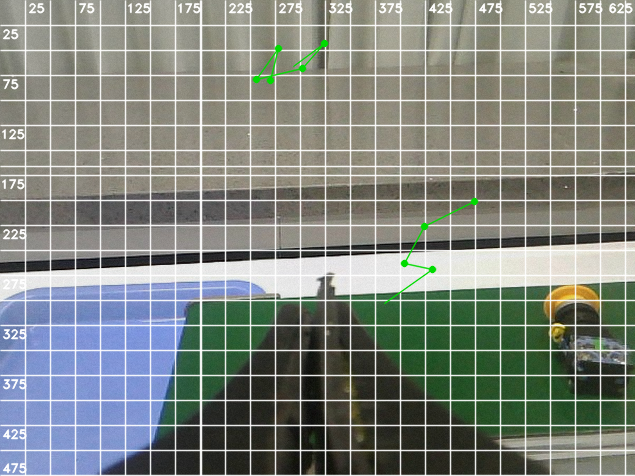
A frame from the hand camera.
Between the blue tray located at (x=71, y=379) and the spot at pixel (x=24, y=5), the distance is 0.883 m.
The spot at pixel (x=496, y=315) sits 0.416 m from the camera.
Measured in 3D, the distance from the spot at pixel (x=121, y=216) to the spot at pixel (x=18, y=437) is 0.251 m.
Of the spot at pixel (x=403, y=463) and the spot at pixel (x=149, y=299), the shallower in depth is the spot at pixel (x=403, y=463).
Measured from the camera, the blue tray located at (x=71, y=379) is 0.455 m away.
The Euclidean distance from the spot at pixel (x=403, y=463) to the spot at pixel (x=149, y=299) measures 0.487 m.
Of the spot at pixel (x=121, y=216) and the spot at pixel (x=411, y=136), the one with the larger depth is the spot at pixel (x=411, y=136).
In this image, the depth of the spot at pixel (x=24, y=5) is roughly 1.010 m.
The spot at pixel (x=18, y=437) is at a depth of 0.403 m.
